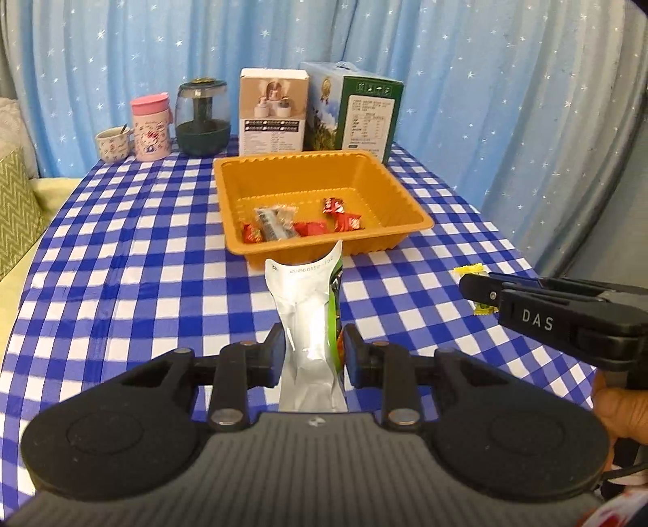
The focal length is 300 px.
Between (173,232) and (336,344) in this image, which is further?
(173,232)

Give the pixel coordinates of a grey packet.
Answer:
[273, 221]

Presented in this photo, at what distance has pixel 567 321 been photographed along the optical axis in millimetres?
103

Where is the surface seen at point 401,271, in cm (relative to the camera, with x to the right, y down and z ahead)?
(11.8, 2.0, 40.4)

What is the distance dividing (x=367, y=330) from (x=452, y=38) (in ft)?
2.79

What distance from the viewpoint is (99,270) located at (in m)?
0.33

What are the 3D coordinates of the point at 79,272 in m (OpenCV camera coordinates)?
(-0.324, 0.022, 0.320)

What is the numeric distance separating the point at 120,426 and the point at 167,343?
0.855 feet

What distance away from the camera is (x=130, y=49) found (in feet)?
2.08

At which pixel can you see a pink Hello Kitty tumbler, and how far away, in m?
(151, 128), 0.532 m

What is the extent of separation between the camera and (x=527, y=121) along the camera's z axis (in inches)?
30.65

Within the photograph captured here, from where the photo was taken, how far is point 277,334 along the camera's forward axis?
0.12 metres

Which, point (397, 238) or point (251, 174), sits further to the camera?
point (251, 174)

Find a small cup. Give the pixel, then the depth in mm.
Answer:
(114, 144), 527 mm

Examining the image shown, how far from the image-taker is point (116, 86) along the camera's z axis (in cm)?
71.5

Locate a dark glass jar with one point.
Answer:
(203,118)

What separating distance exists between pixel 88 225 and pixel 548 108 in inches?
50.48

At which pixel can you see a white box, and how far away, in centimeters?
(272, 112), 54.4 centimeters

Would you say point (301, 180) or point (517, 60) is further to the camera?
point (517, 60)

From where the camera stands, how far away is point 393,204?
451 mm

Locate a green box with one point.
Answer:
(357, 110)

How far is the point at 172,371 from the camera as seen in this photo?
77 millimetres

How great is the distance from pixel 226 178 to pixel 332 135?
0.23 metres
